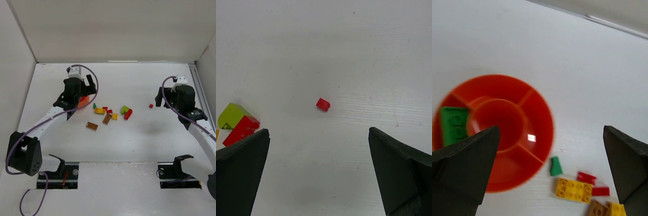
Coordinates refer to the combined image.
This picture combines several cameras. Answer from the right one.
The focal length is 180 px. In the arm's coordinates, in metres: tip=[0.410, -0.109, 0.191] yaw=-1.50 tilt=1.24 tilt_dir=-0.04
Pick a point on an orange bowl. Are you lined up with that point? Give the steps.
Orange bowl: at (543, 118)
Going straight down, the gripper lands at: (523, 151)
Gap right in the image ≈ 0.016 m
Gap up in the image ≈ 0.038 m
Image right, in the arm's axes = (cos(yaw), sin(yaw)) = (cos(-1.50), sin(-1.50)) = (0.071, -0.997)
Image up, in the arm's axes = (-sin(yaw), cos(yaw)) = (0.997, 0.071)
Move = gap right × image right + gap up × image up = 0.016 × (0.071, -0.997) + 0.038 × (0.997, 0.071) = (0.039, -0.013) m
New position = tip + move = (0.410, -0.109) + (0.039, -0.013) = (0.449, -0.122) m
Length of the move = √(0.039² + (-0.013)²) = 0.041 m
Lined up (within 0.02 m)? 0.041 ≥ 0.02, so no
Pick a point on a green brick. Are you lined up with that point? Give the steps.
Green brick: at (454, 124)
Going straight down, the gripper lands at: (523, 151)
Gap right in the image ≈ -0.092 m
Gap up in the image ≈ 0.019 m
Image right, in the arm's axes = (cos(yaw), sin(yaw)) = (cos(-1.50), sin(-1.50)) = (0.071, -0.997)
Image up, in the arm's axes = (-sin(yaw), cos(yaw)) = (0.997, 0.071)
Move = gap right × image right + gap up × image up = -0.092 × (0.071, -0.997) + 0.019 × (0.997, 0.071) = (0.012, 0.093) m
New position = tip + move = (0.410, -0.109) + (0.012, 0.093) = (0.422, -0.016) m
Length of the move = √(0.012² + 0.093²) = 0.094 m
Lined up (within 0.02 m)? 0.094 ≥ 0.02, so no
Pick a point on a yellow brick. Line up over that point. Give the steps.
Yellow brick: at (573, 190)
Going straight down, the gripper lands at: (523, 151)
Gap right in the image ≈ 0.088 m
Gap up in the image ≈ -0.065 m
Image right, in the arm's axes = (cos(yaw), sin(yaw)) = (cos(-1.50), sin(-1.50)) = (0.071, -0.997)
Image up, in the arm's axes = (-sin(yaw), cos(yaw)) = (0.997, 0.071)
Move = gap right × image right + gap up × image up = 0.088 × (0.071, -0.997) + (-0.065) × (0.997, 0.071) = (-0.059, -0.092) m
New position = tip + move = (0.410, -0.109) + (-0.059, -0.092) = (0.351, -0.201) m
Length of the move = √((-0.059)² + (-0.092)²) = 0.109 m
Lined up before the move (within 0.02 m)? 0.109 ≥ 0.02, so no
